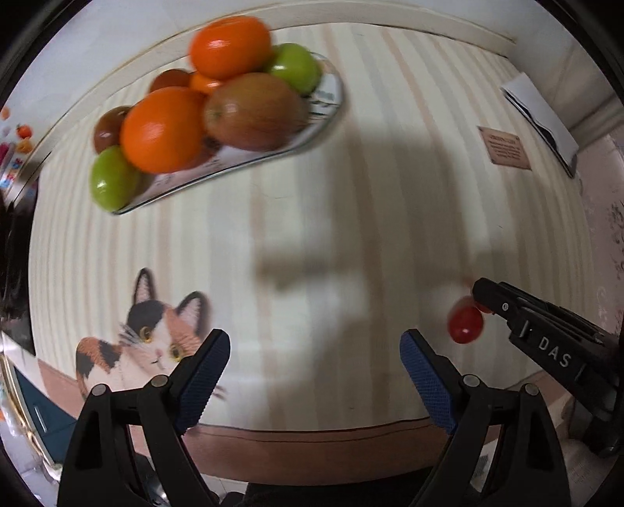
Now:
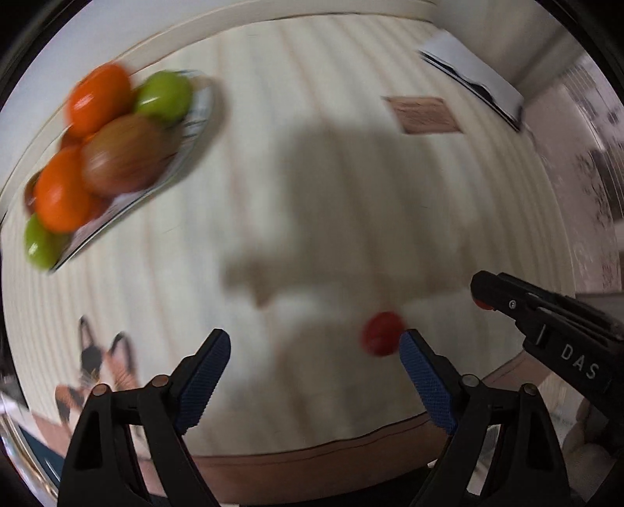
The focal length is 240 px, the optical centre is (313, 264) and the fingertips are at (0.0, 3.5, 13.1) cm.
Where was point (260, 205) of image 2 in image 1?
[380, 197]
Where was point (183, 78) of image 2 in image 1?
[314, 58]
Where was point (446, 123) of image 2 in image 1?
[520, 159]
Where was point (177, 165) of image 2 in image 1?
[303, 137]
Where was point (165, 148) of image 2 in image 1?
[303, 118]
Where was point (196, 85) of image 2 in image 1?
[325, 68]
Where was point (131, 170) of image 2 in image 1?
[267, 128]
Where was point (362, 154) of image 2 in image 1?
[461, 173]
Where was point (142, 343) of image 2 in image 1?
[222, 307]
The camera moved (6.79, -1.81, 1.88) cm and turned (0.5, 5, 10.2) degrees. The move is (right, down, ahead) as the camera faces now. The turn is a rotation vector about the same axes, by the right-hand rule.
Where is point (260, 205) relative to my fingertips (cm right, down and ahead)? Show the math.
Same point in image 1: (380, 197)
Lens distortion: small
With the camera's turn undone = (380, 197) rotated by (-0.5, -5, -10.2) degrees = (346, 192)
Disparity in x = 346 - 260 = 86 px
Pixels from centre = 346 - 313 = 33 px
Depth = (focal length * move right - pixels from centre * move ahead) / disparity = (240 * 6.79 - 33 * 1.88) / 86 = (1629.6 - 62.04) / 86 = 1567.56 / 86 = 18.2 cm
Right of the camera: about -4.2 cm
Down from the camera: about -4.6 cm
From the fingertips = (right, down, depth) - fingertips = (-4.2, -4.6, 18.2) - (0.0, 3.5, 13.1) = (-4.2, -8.1, 5.1) cm
Is that point where the fingertips would close? no
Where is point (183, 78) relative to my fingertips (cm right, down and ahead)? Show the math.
Same point in image 1: (314, 58)
Lens distortion: too large to triangulate
Depth by eye: about 13.6 cm
Right of the camera: about -11.2 cm
Down from the camera: about -16.0 cm
From the fingertips = (right, down, depth) - fingertips = (-11.2, -16.0, 13.6) - (0.0, 3.5, 13.1) = (-11.2, -19.5, 0.5) cm
Is that point where the fingertips would close? no
